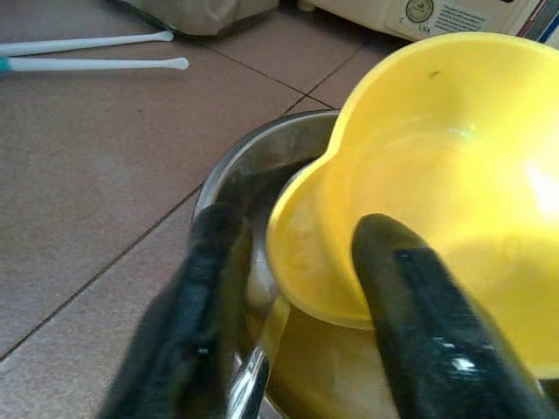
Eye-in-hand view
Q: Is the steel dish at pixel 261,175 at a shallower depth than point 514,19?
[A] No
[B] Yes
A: B
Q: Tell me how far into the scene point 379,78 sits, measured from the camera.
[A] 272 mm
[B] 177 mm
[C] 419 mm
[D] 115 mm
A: D
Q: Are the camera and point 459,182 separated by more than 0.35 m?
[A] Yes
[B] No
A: B
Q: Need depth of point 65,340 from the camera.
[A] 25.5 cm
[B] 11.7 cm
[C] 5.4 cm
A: B
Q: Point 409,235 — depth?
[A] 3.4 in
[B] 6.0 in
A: A
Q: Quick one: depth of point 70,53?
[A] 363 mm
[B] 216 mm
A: B
